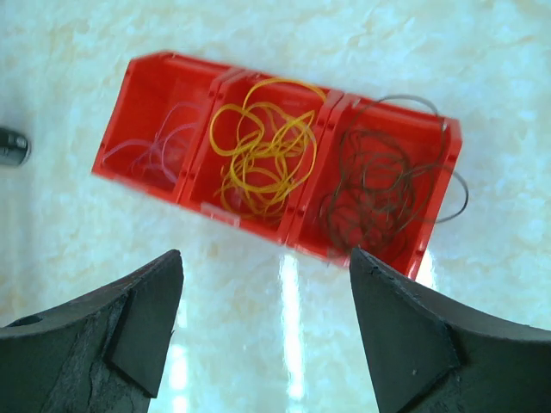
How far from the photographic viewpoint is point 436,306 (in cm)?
8.5

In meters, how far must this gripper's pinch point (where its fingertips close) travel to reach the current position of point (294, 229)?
0.173

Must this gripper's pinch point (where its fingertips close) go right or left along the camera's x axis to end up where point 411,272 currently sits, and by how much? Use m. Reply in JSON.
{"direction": "right", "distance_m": 0.122}

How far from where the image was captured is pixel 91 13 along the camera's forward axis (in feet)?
1.659

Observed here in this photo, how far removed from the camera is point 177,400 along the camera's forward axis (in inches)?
16.30

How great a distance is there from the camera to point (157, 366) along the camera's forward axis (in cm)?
11.3

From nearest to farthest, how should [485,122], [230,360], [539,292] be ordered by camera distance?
1. [539,292]
2. [485,122]
3. [230,360]

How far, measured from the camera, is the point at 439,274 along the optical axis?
36.1 centimetres

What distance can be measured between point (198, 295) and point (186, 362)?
8.4 centimetres

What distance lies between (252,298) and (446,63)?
354mm

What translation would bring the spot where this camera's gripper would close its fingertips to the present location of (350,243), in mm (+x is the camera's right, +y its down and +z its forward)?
(89, 18, 233)

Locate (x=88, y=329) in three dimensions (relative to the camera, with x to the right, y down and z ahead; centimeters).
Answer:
(-3.9, 2.5, 7.0)

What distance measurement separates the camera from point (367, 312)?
12.2 centimetres

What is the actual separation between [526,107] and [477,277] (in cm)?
18.9

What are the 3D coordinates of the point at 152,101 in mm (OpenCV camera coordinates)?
(-155, -137, 425)

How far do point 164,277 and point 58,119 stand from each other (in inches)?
19.71

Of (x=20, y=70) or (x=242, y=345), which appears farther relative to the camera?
(x=20, y=70)

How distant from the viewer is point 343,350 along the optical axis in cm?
37.5

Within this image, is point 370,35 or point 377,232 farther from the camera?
point 370,35

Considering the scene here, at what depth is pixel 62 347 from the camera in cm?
6.1

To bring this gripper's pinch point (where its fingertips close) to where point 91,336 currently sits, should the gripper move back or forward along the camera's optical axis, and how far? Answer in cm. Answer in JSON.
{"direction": "back", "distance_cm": 7.8}

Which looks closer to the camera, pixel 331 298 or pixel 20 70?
pixel 331 298

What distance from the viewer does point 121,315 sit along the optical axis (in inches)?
3.36

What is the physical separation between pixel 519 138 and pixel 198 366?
0.449 metres

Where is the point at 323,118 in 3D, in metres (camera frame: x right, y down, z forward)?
(0.046, -0.088, 0.325)

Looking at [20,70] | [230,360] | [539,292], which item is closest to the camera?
[539,292]

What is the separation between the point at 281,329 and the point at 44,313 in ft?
1.118
